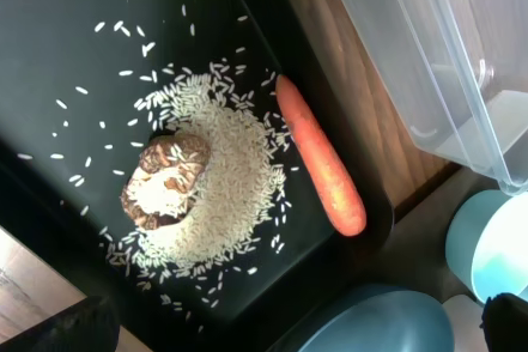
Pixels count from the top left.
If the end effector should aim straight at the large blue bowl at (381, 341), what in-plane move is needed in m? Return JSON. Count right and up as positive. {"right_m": 0.079, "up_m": -0.252}
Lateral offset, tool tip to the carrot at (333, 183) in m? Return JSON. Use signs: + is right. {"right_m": 0.022}
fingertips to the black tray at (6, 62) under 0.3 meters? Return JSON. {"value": true}
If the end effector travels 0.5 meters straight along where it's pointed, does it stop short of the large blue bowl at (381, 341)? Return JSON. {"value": false}
